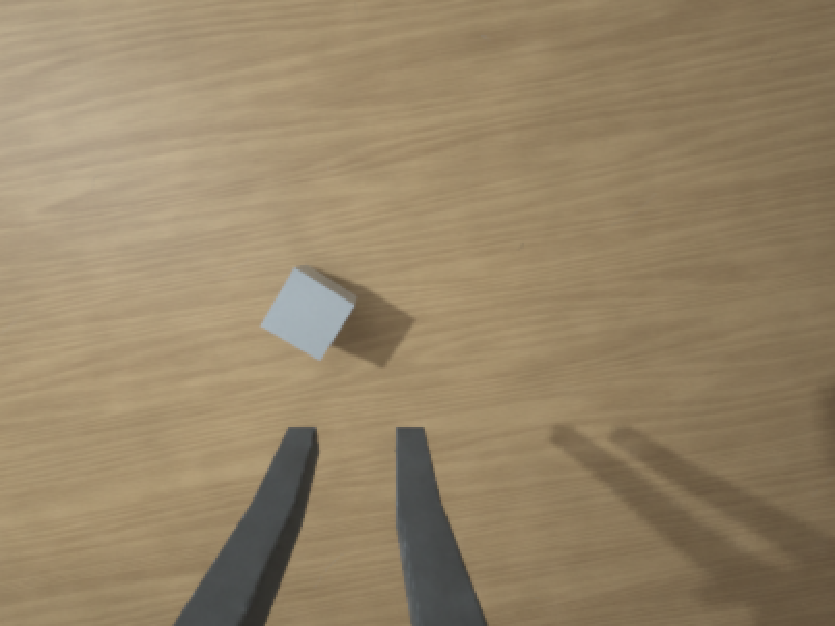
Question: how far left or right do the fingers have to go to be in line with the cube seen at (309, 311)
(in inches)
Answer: Left by 1.2 inches

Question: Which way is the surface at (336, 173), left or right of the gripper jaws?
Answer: Left

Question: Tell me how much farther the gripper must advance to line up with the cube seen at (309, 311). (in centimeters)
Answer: 8.4 centimeters

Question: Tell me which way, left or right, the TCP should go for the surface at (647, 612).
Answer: Right

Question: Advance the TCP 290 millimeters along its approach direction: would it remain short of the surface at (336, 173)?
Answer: No

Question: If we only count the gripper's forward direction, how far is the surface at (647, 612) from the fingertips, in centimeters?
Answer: 6.9 centimeters

